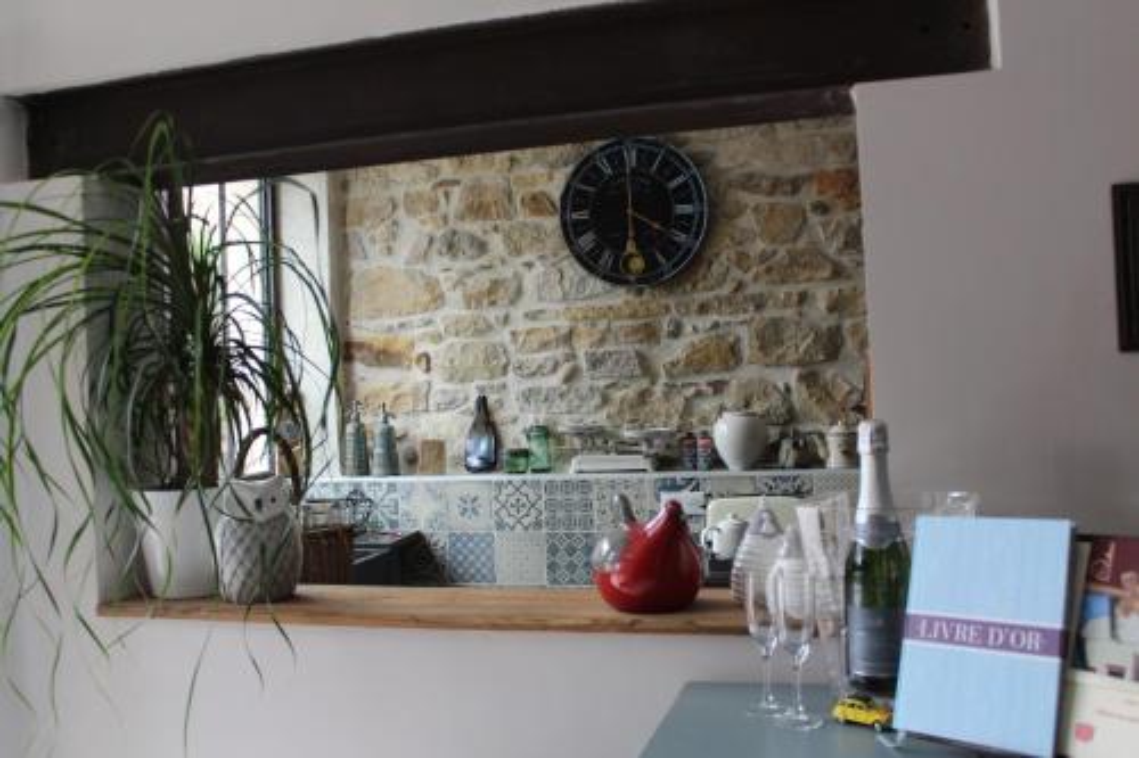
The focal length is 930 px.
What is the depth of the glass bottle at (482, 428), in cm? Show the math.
Edges: (482, 393), (482, 473)
Actual size: about 33.7 cm
Apparent size = 473 - 393 = 80 px
Distance from the camera = focal length * actual size / apparent size = 930 * 33.7 / 80 = 391.8 cm
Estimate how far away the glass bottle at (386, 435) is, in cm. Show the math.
Edges: (385, 404), (384, 476)
Actual size: about 31.0 cm
Apparent size = sqrt((385 - 384)^2 + (476 - 404)^2) = 72 px
Distance from the camera = focal length * actual size / apparent size = 930 * 31.0 / 72 = 400.4 cm
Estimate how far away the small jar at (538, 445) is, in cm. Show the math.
Edges: (538, 423), (541, 473)
Actual size: about 20.6 cm
Apparent size = sqrt((541 - 538)^2 + (473 - 423)^2) = 50 px
Distance from the camera = focal length * actual size / apparent size = 930 * 20.6 / 50 = 383.2 cm
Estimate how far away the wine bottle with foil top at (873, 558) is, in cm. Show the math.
Edges: (887, 428), (864, 693)
Actual size: about 33.1 cm
Apparent size = sqrt((887 - 864)^2 + (693 - 428)^2) = 266 px
Distance from the camera = focal length * actual size / apparent size = 930 * 33.1 / 266 = 115.7 cm
